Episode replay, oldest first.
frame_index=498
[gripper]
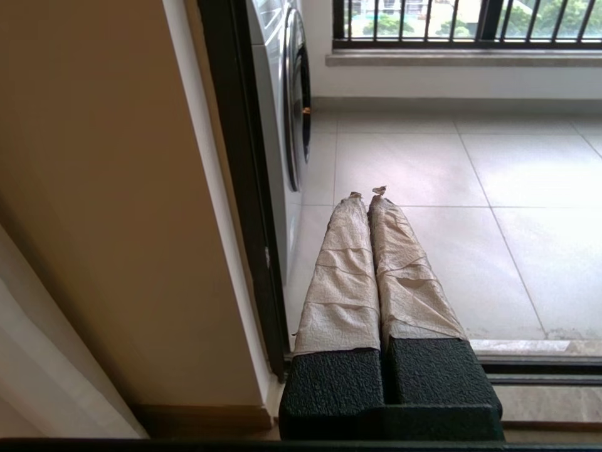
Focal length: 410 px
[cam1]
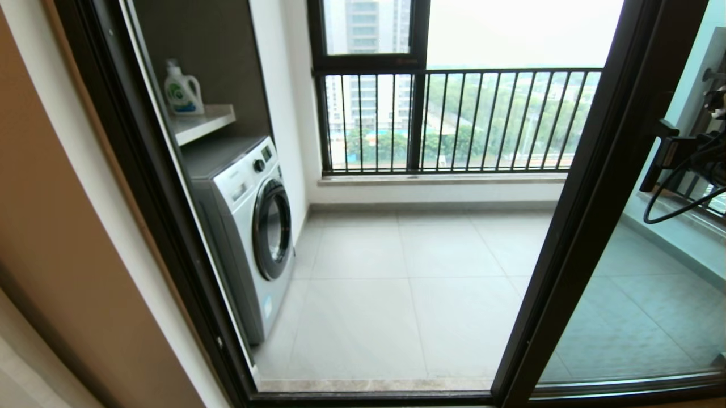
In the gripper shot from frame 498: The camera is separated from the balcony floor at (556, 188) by 1612 millimeters.
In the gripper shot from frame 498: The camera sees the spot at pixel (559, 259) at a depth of 1313 millimeters.
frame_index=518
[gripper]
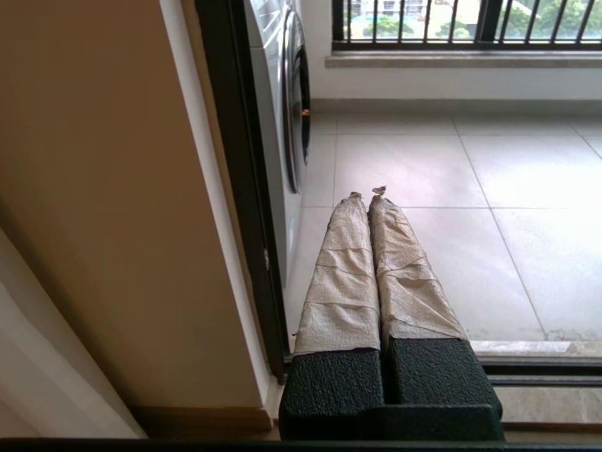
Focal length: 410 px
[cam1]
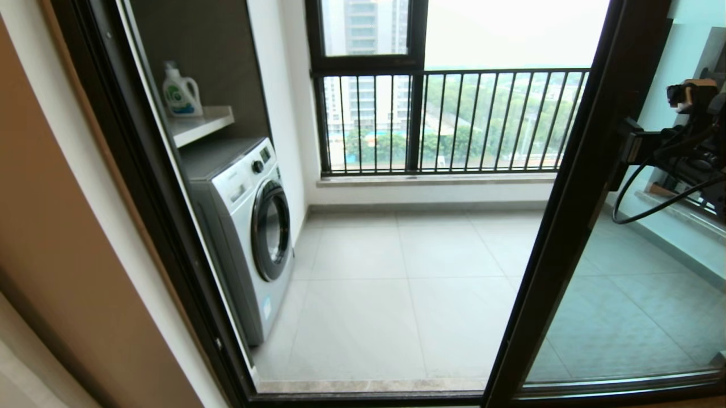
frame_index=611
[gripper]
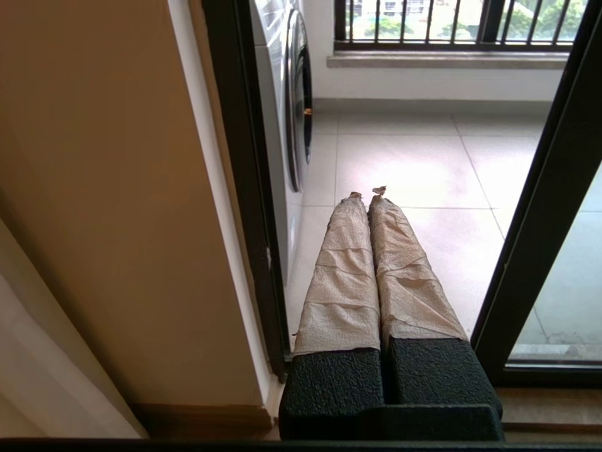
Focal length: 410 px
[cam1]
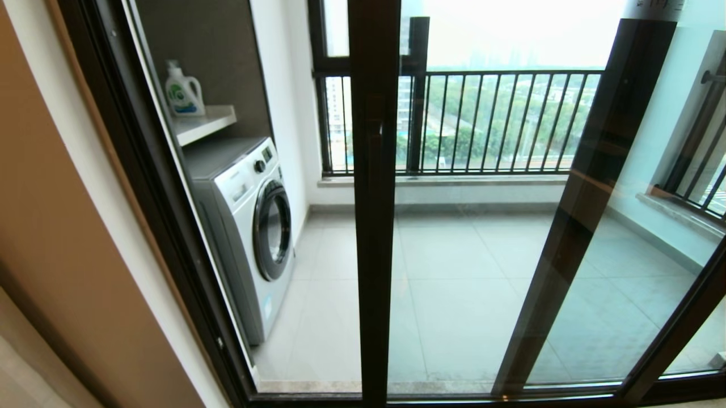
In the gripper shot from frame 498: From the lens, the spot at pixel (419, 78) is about 2206 millimeters away.
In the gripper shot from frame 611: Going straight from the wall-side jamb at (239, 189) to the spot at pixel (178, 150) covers 156 millimeters.
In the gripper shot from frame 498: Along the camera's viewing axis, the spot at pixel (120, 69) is 507 millimeters out.
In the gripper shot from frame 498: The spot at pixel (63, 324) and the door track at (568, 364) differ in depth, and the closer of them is the spot at pixel (63, 324).
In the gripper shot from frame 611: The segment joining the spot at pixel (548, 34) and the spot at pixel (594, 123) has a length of 2069 millimeters.
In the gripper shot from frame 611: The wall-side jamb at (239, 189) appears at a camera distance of 702 millimeters.
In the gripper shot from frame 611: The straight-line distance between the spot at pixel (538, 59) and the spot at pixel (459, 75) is 396 millimeters.
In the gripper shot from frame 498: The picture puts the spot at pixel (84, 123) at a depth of 564 millimeters.
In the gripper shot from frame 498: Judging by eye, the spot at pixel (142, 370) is 948 millimeters from the camera.
